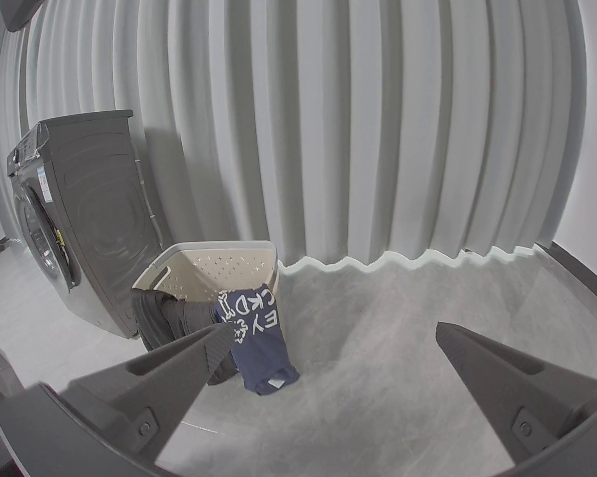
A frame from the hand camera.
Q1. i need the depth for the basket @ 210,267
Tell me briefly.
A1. 28.3 inches.

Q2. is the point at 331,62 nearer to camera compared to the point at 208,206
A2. Yes.

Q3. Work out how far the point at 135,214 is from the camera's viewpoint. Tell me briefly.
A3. Somewhere near 30.9 inches.

